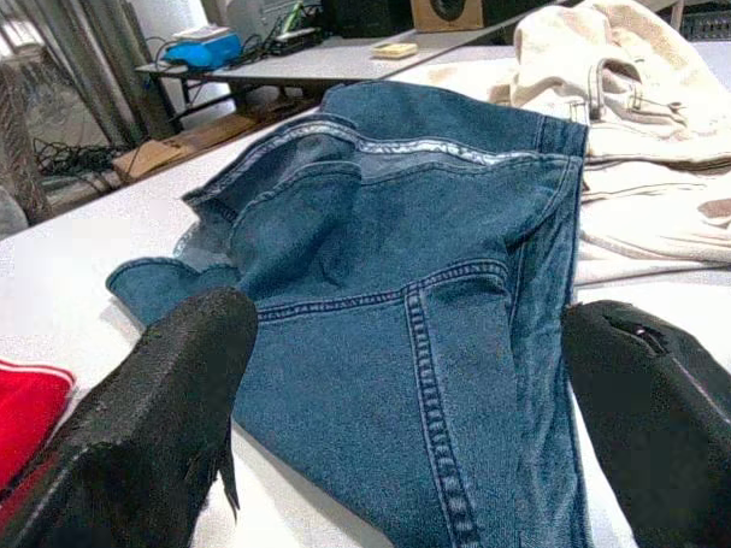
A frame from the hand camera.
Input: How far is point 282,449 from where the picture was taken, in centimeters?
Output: 22.3 centimeters
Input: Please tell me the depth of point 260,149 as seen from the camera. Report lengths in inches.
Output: 14.4 inches
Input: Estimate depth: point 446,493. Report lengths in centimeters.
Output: 17.9 centimeters
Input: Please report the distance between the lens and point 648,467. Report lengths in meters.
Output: 0.071 meters
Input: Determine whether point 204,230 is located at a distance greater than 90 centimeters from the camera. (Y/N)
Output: N
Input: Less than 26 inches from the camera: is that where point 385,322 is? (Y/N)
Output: Y
